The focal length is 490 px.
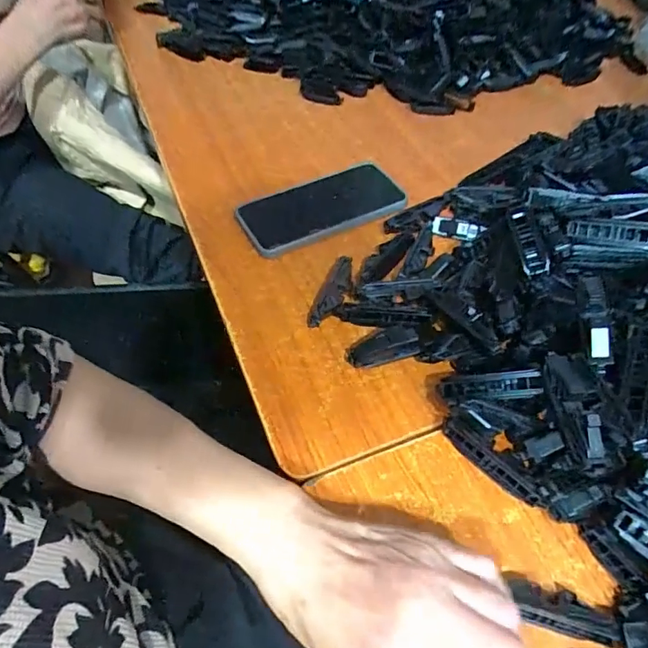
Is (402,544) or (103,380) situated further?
(103,380)

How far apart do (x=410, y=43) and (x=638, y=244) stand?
44.7 cm

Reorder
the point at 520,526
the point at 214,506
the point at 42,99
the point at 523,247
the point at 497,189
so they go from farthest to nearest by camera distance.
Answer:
the point at 42,99 > the point at 497,189 > the point at 523,247 > the point at 520,526 > the point at 214,506

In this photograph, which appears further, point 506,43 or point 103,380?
point 506,43

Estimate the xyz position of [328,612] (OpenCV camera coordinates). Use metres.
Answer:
(0.002, 0.140, 0.231)

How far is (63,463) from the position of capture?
312 millimetres

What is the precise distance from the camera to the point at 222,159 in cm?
58.0

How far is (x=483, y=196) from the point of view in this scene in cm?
50.1

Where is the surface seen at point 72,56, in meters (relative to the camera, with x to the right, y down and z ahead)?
(-0.427, -0.451, 0.848)

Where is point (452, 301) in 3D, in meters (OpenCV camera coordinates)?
(0.107, -0.018, 0.407)

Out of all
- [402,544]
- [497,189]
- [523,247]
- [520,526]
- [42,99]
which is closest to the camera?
[402,544]

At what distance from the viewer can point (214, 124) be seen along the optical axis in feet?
2.02

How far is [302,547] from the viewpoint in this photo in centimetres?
25.8

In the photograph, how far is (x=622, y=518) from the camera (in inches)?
11.46

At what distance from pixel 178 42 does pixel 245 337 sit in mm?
576

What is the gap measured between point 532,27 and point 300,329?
0.65 meters

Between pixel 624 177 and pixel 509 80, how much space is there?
294mm

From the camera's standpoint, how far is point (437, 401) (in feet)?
1.21

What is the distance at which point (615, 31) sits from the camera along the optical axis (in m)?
0.77

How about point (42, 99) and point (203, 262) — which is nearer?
point (203, 262)

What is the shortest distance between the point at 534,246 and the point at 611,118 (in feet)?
0.88

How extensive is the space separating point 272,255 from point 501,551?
306 millimetres

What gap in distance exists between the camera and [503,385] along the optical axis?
0.34 metres
